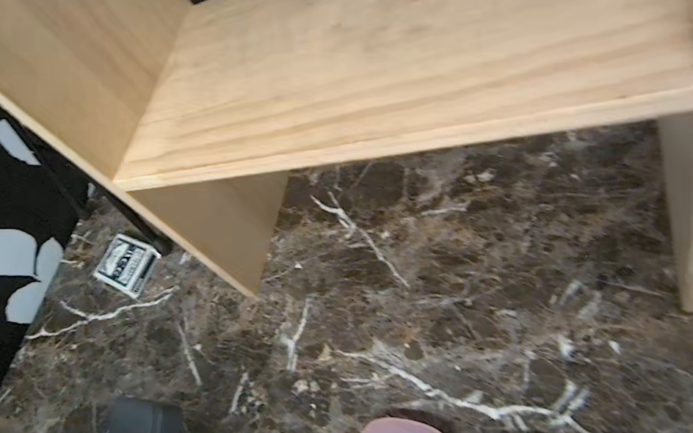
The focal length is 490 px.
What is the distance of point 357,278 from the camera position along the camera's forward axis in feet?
1.632

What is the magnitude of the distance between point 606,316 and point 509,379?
82 millimetres

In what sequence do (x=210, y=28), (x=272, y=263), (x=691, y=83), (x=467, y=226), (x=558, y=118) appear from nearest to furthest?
(x=691, y=83), (x=558, y=118), (x=210, y=28), (x=467, y=226), (x=272, y=263)

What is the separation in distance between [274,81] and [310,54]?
0.103 feet

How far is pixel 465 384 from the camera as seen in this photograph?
0.410 meters

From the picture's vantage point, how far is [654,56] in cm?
23.1

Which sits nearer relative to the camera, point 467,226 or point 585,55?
point 585,55

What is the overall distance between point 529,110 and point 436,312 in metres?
0.239

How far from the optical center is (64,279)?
71.3cm

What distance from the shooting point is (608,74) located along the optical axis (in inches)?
9.31

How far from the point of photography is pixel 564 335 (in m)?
0.399

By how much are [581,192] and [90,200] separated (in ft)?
2.368

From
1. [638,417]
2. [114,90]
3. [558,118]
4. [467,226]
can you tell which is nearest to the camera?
[558,118]

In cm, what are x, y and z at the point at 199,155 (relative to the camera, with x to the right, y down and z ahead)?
(-10.8, -4.1, 34.5)

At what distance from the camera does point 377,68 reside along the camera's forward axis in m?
0.306

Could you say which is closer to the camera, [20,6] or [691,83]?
[691,83]

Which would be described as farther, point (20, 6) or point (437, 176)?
point (437, 176)

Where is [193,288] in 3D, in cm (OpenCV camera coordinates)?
(-19.0, 8.1, 58.7)

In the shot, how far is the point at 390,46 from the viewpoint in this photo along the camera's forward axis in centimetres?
31.0

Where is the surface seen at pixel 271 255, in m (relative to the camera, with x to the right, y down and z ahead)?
(-0.089, 0.041, 0.561)

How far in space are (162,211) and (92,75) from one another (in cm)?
12.2

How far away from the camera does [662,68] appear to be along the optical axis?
8.93 inches

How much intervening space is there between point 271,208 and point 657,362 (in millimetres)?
380
